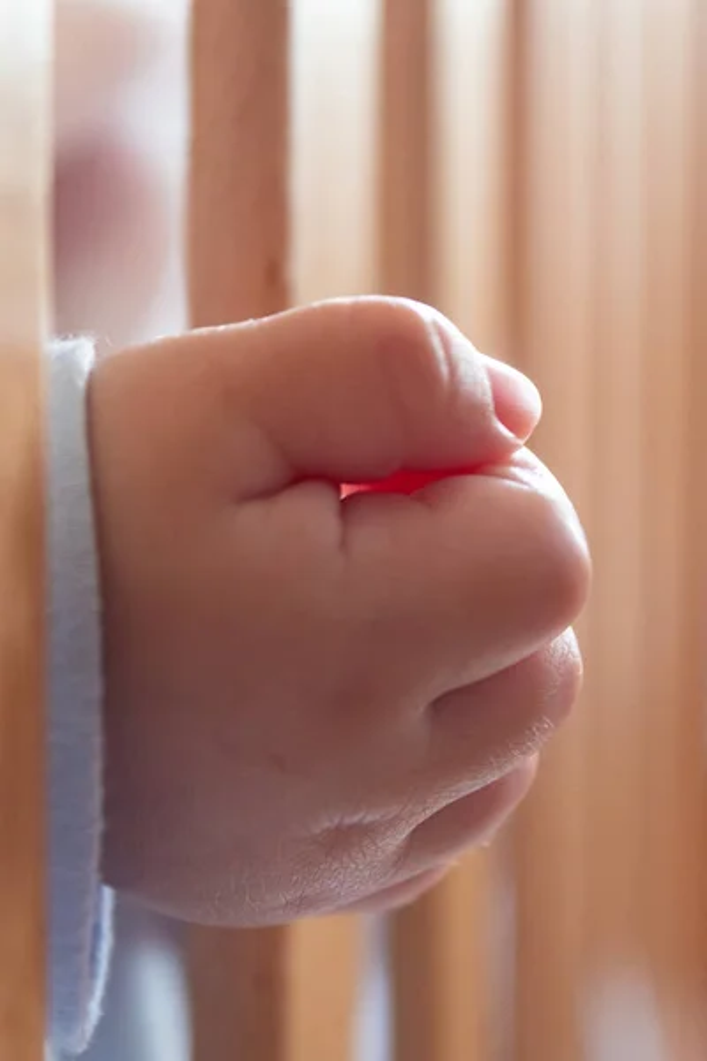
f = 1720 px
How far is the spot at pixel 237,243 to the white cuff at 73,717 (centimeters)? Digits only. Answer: 7.5
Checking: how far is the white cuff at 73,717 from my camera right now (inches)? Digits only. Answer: 5.4
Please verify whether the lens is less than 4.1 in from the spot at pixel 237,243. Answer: no
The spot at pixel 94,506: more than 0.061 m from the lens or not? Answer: yes
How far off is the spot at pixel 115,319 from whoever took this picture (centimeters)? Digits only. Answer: 19.3
